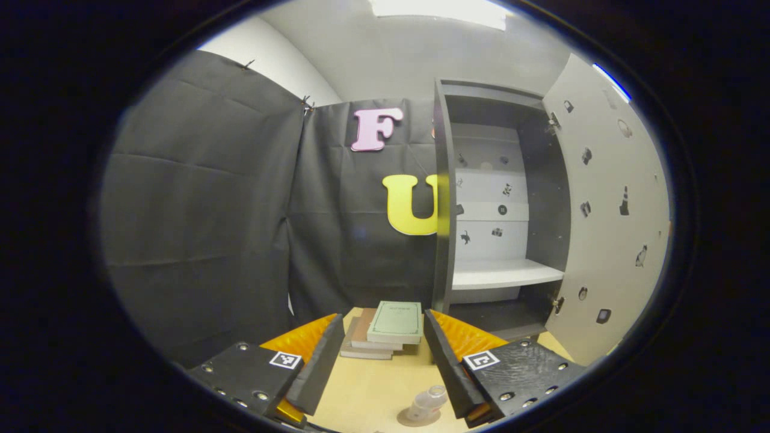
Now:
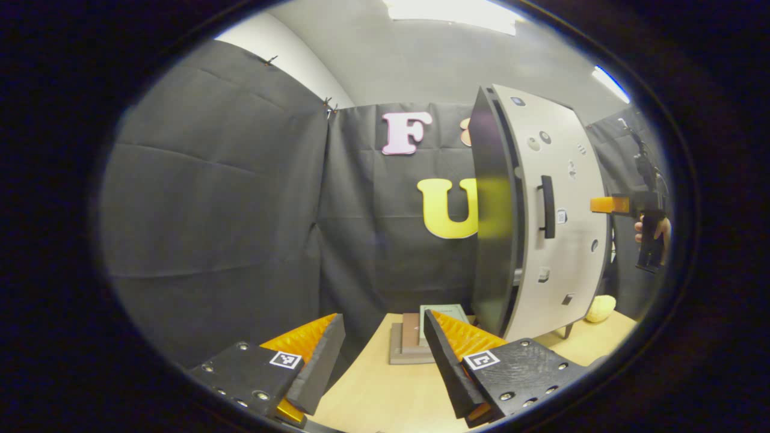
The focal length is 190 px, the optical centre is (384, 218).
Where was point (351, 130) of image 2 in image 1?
[324, 128]
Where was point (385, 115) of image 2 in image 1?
[357, 112]
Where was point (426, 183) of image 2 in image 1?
[391, 179]
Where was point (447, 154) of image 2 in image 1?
[416, 150]
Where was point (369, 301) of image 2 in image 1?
[336, 295]
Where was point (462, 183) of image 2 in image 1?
[428, 179]
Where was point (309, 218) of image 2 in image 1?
[277, 213]
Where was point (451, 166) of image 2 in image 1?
[419, 162]
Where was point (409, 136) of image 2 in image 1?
[378, 132]
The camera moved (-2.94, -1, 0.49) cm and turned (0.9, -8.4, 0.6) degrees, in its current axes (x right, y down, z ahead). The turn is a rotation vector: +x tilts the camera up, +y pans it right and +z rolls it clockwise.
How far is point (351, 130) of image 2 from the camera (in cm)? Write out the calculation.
Same point in image 1: (324, 128)
Lens distortion: too large to triangulate
Depth by eye ≈ 107.8 cm
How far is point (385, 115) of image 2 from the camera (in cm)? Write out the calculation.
Same point in image 1: (357, 112)
Lens distortion: too large to triangulate
Depth by eye ≈ 104.2 cm
